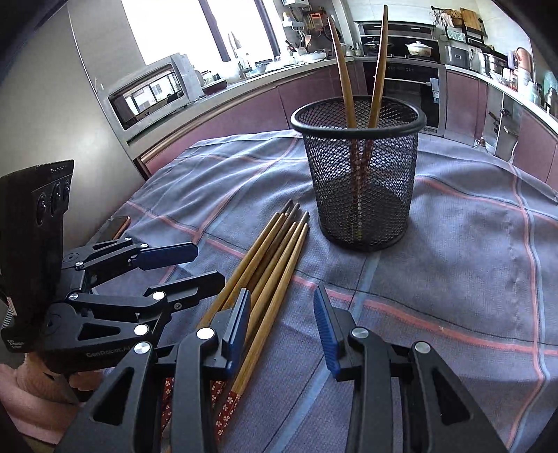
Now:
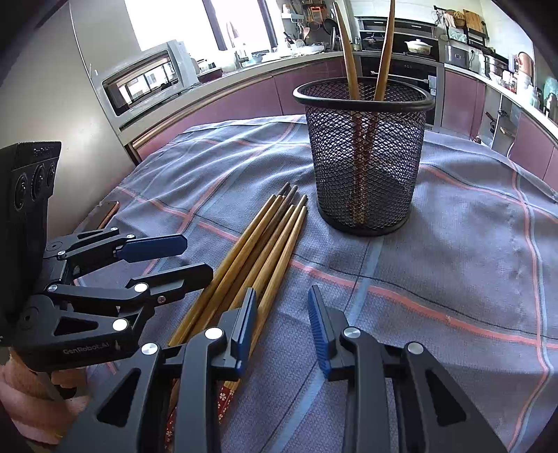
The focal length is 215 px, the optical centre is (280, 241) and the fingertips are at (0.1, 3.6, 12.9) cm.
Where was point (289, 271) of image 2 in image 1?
[292, 286]
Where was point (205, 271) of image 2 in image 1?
[217, 279]
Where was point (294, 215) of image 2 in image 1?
[296, 232]
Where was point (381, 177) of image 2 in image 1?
[376, 196]
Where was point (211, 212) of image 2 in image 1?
[219, 229]
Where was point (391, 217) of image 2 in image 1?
[387, 233]
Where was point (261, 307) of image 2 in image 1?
[265, 320]
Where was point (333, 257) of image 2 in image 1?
[333, 273]
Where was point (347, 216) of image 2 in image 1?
[345, 233]
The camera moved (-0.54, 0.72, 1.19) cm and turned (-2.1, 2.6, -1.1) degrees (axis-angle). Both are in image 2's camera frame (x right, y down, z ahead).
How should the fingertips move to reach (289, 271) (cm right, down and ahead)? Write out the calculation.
Same point in image 1: (292, 286)
Lens distortion: small
Corrected for the turn = (292, 286) rotated by (2.1, -2.6, 1.1) degrees = (281, 278)
Disparity in x = 281 - 289 = -8 px, too small to triangulate
Depth: about 14.6 cm
Right of the camera = (x - centre x) * depth / focal length = (289 - 280) * 14.6 / 215 = 0.6 cm
Down from the camera = (y - centre y) * depth / focal length = (271 - 241) * 14.6 / 215 = 2.0 cm
From the fingertips = (right, down, depth) - fingertips = (0.6, 2.0, 14.6) - (0.1, 3.6, 12.9) = (0.5, -1.6, 1.7) cm
Between the fingers? no
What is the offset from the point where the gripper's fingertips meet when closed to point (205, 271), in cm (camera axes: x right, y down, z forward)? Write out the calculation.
Same point in image 1: (217, 279)
Lens distortion: small
Corrected for the turn = (217, 279) rotated by (2.1, -2.6, 1.1) degrees = (206, 270)
Disparity in x = 206 - 205 = 1 px, too small to triangulate
Depth: about 13.0 cm
Right of the camera: about -4.8 cm
Down from the camera: about 1.9 cm
From the fingertips = (right, down, depth) - fingertips = (-4.8, 1.9, 13.0) - (0.1, 3.6, 12.9) = (-4.9, -1.7, 0.1) cm
Between the fingers? maybe
